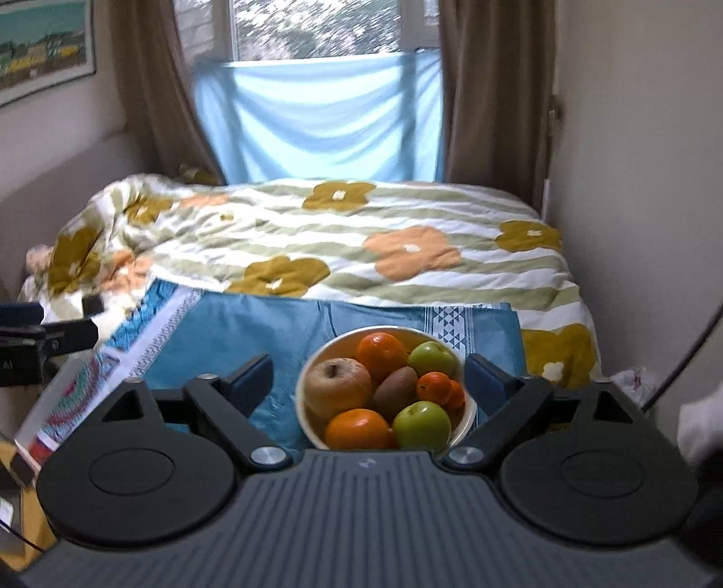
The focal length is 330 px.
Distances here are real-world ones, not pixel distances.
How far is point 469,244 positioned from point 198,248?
3.027 feet

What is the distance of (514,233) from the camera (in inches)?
41.59

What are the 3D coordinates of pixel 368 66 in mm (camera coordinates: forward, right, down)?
(1405, 12, -1022)

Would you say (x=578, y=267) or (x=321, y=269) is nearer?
(x=321, y=269)

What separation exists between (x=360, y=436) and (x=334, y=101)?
5.308 ft

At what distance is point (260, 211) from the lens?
128.2 cm

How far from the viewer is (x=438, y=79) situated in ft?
4.618

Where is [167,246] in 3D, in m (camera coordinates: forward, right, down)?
(1.129, -0.757, -0.120)

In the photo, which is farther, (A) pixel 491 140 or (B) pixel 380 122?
(B) pixel 380 122

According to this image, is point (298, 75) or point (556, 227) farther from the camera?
point (298, 75)

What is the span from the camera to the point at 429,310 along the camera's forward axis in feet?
1.684

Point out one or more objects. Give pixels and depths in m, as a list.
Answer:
- blue cloth [253,330]: 0.495 m
- tan apple [336,385]: 0.330 m
- kiwi [395,389]: 0.345 m

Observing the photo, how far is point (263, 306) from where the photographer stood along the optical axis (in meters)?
0.541

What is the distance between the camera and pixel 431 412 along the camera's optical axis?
29.6 centimetres

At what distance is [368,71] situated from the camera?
4.666 feet

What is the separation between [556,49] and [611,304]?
107.3 cm

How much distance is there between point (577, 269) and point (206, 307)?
3.991 feet

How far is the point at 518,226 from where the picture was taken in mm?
1088
